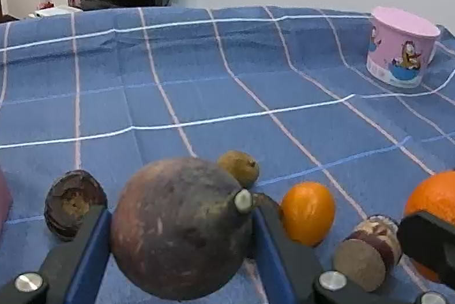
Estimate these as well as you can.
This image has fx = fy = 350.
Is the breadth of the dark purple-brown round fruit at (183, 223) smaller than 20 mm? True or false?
False.
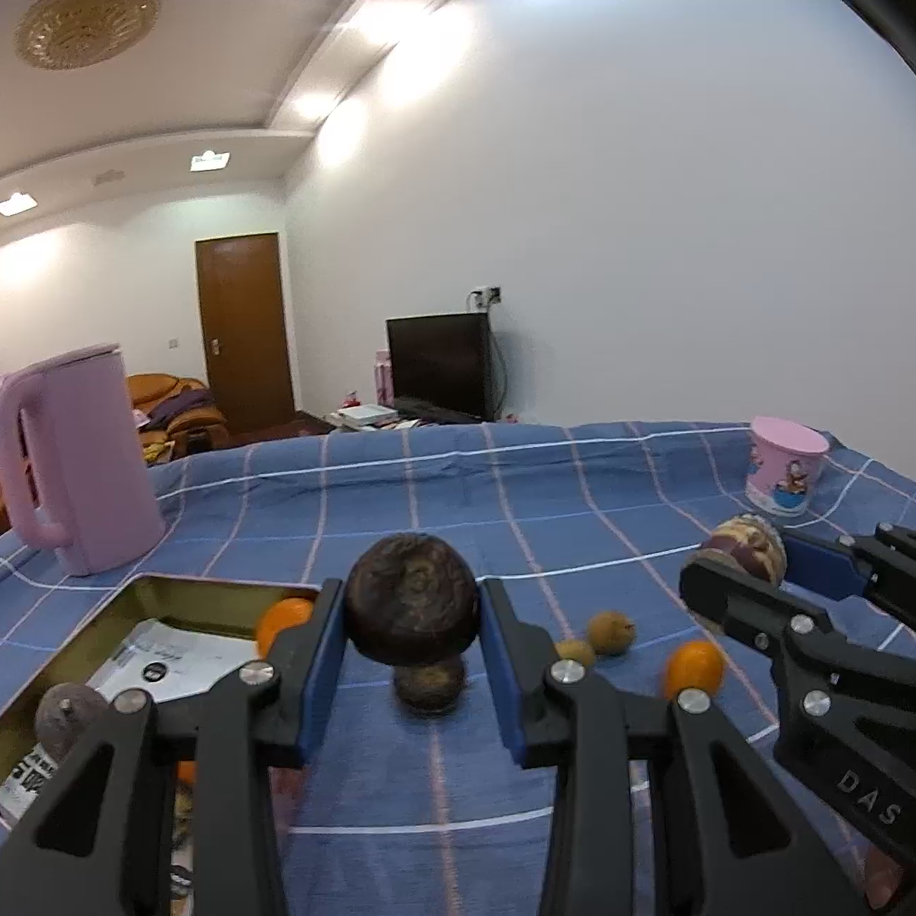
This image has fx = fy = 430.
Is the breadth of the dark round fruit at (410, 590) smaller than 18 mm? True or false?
False.
